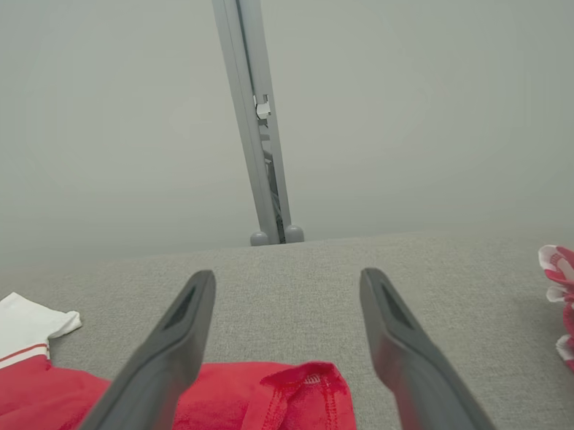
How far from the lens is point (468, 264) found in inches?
14.13

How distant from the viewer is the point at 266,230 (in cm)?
77.6

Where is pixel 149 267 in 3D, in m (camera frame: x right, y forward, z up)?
(-0.174, 0.445, -0.065)

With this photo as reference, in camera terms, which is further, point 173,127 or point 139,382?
point 173,127

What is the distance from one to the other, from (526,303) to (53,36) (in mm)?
792

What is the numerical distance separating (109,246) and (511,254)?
2.522 ft

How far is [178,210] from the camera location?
75.9cm

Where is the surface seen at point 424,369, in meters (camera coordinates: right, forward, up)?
(0.027, 0.070, -0.031)

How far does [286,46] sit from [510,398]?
595mm

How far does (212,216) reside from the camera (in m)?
0.76

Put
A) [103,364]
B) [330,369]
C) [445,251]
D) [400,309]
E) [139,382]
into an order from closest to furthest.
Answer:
[139,382]
[400,309]
[330,369]
[103,364]
[445,251]

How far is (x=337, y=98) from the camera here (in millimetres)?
661

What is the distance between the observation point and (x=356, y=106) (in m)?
0.66

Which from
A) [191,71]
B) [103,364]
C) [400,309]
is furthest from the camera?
[191,71]

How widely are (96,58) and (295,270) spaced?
54.4cm

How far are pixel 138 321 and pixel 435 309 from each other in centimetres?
26.9

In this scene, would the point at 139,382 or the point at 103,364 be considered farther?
the point at 103,364

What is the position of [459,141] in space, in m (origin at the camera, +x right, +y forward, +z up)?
(0.313, 0.675, 0.134)

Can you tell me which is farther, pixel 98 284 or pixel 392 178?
pixel 392 178

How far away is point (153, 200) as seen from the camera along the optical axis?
0.75m

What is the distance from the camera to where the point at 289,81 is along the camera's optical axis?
2.152ft

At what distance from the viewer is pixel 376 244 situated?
423mm

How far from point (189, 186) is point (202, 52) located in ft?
0.81
